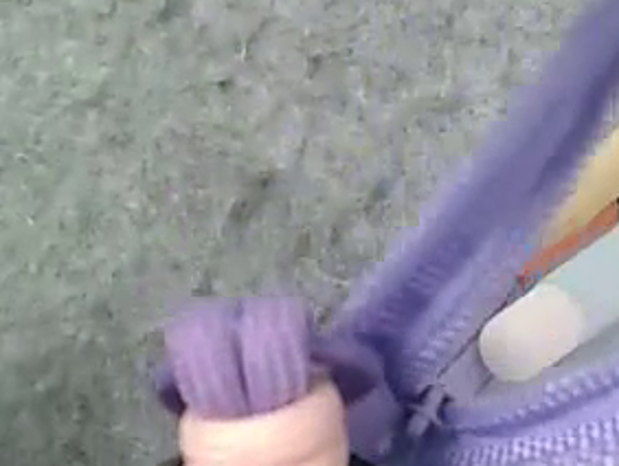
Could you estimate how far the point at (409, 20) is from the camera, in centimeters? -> 32.9cm
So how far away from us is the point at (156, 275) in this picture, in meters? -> 0.279m
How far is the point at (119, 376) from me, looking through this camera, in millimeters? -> 265mm
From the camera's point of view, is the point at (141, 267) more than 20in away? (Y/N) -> N
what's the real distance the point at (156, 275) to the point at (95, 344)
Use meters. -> 0.026m
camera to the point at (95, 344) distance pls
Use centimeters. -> 26.9cm
